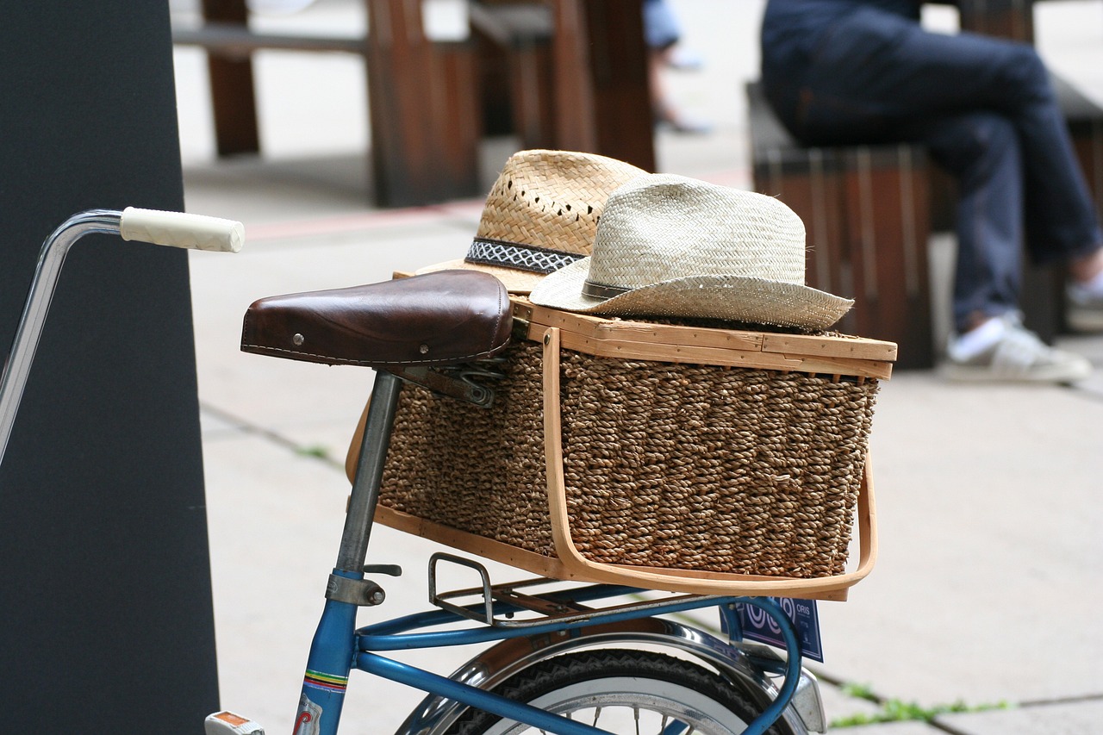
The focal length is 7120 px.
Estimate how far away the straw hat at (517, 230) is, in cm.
647.1
